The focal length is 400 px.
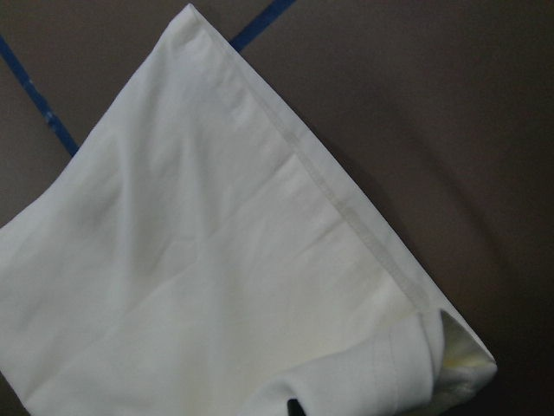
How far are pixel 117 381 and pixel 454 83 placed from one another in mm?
323

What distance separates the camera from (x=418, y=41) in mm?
244

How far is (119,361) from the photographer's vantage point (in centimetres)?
31.3

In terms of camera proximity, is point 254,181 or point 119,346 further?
point 119,346

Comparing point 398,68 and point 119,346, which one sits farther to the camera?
point 119,346

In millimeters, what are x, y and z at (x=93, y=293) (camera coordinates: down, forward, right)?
(68, 314, -145)

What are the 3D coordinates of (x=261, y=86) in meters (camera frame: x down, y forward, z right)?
(-0.080, 0.267, -0.011)

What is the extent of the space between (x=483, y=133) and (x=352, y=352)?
0.154 metres

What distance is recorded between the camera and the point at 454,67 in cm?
24.0

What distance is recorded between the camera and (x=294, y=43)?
0.262 m

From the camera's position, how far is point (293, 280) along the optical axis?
0.271 m

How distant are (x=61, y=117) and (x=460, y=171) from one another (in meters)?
0.292

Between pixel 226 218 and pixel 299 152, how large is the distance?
0.069 m

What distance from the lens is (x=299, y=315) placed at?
27.3cm

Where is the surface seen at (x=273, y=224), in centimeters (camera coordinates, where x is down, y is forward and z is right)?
(1.2, 27.0, -0.3)

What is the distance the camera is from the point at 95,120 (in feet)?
0.995

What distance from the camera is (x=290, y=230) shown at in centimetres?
26.8

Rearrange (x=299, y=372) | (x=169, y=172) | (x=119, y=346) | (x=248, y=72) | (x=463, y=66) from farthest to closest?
1. (x=119, y=346)
2. (x=169, y=172)
3. (x=248, y=72)
4. (x=463, y=66)
5. (x=299, y=372)

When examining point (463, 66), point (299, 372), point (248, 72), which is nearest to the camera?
point (299, 372)

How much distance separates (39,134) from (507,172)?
338mm

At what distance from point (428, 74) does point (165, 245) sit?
0.694ft

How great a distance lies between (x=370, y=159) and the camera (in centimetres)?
25.7

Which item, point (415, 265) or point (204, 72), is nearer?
point (415, 265)
